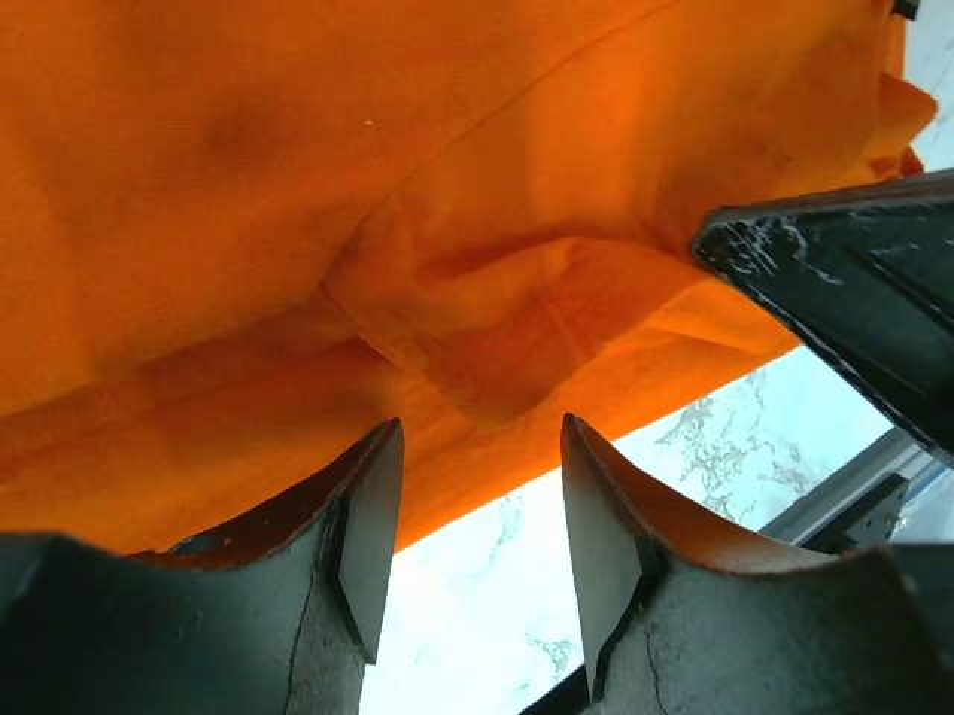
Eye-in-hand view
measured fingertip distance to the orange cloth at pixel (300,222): 6.7 centimeters
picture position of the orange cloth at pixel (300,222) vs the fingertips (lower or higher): higher
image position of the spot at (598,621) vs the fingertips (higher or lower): lower
